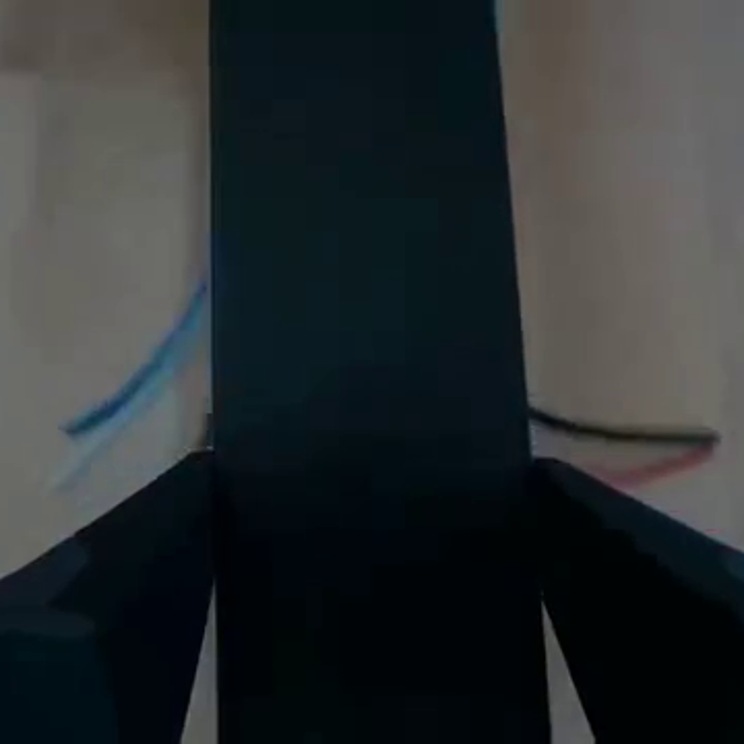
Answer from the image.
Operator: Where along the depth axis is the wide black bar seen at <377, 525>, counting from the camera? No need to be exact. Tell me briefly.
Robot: About 4 in.
